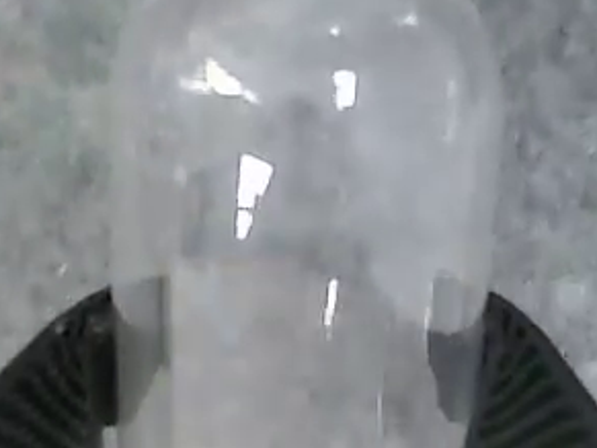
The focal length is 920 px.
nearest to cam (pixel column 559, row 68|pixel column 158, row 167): pixel column 158, row 167
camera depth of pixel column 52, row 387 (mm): 112
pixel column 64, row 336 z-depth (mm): 122
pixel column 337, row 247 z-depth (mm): 131
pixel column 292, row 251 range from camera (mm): 130
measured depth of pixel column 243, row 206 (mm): 129
